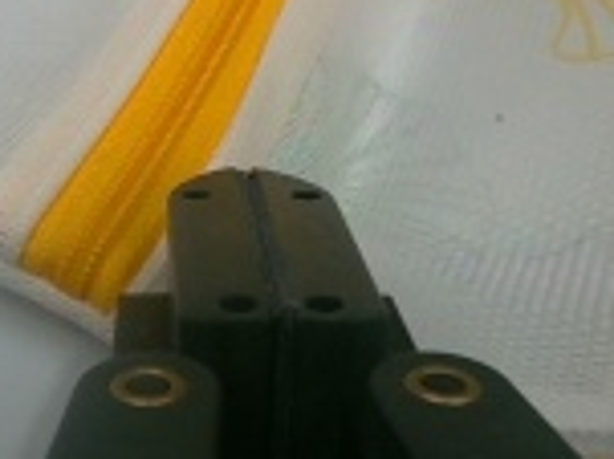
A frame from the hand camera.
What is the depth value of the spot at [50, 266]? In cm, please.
The spot at [50, 266] sits about 10.5 cm away.
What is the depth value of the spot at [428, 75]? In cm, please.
The spot at [428, 75] sits about 13.5 cm away.
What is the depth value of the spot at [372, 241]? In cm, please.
The spot at [372, 241] sits about 12.0 cm away.
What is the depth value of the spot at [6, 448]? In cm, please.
The spot at [6, 448] sits about 9.8 cm away.
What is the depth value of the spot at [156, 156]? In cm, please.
The spot at [156, 156] sits about 11.8 cm away.
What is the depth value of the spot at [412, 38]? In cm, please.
The spot at [412, 38] sits about 13.8 cm away.
